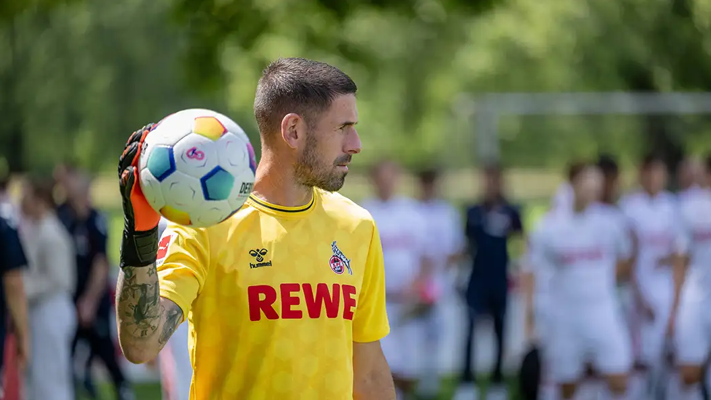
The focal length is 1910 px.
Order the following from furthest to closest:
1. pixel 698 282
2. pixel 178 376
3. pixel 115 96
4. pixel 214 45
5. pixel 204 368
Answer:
pixel 115 96 → pixel 214 45 → pixel 698 282 → pixel 178 376 → pixel 204 368

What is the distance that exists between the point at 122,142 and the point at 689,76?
2505 centimetres

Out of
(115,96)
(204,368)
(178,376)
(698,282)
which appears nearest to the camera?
(204,368)

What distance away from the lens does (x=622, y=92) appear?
36120 mm

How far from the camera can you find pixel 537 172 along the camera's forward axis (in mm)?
43871

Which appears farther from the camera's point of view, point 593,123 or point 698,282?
point 593,123

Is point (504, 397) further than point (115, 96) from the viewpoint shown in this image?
No

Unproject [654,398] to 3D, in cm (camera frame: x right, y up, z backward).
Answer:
(286, -190, -1828)

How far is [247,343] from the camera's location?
19.1 feet

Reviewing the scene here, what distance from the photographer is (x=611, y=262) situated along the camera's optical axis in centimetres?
1667

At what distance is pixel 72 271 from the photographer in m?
18.8

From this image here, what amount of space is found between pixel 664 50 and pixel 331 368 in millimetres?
26726

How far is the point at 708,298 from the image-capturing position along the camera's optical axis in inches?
628

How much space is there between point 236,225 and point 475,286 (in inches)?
583

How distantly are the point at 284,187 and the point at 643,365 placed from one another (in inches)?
499

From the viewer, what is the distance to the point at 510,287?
81.0ft

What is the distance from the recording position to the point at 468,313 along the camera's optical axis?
2059 centimetres

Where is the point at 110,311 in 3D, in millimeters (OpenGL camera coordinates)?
(-2567, -1165, -20034)

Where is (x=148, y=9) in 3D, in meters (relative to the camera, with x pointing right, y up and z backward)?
(-4.79, 4.41, -44.19)

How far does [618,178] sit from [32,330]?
625 centimetres

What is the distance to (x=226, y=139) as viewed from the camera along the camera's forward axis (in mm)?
5274

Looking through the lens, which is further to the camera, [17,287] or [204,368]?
[17,287]

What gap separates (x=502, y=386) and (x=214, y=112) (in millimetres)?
14762
